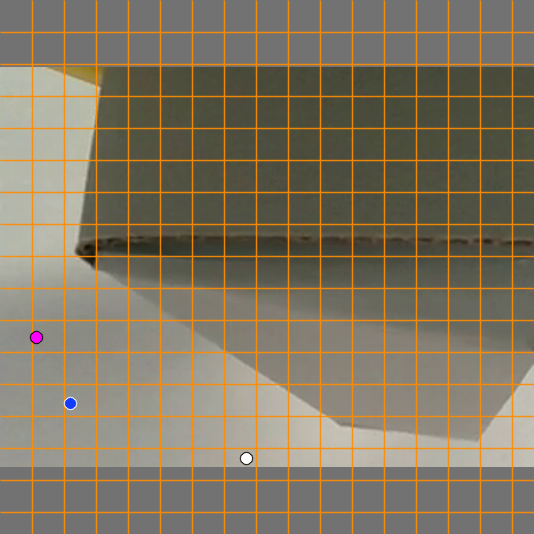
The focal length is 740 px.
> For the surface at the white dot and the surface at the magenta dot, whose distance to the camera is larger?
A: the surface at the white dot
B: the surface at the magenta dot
A
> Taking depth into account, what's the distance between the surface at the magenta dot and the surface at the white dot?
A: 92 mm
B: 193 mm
A
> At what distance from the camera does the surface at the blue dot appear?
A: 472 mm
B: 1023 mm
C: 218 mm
C
